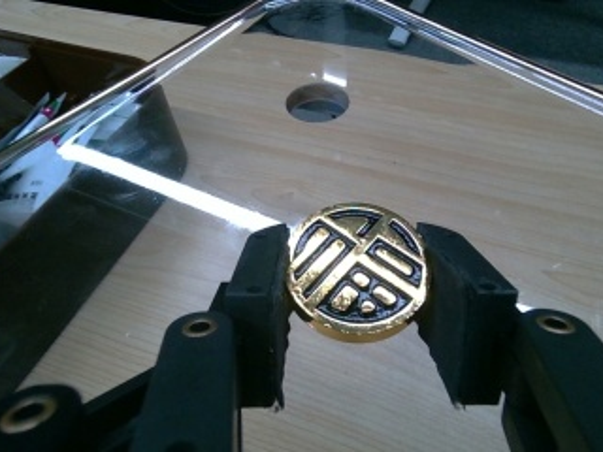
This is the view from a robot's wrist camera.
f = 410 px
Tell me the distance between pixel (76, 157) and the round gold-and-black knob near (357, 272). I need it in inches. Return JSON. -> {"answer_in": 7.8}
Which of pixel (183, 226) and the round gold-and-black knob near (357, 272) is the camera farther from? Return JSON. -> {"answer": "pixel (183, 226)"}
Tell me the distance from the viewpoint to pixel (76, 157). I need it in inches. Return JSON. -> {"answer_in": 9.0}
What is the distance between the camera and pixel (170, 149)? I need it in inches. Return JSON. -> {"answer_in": 10.7}
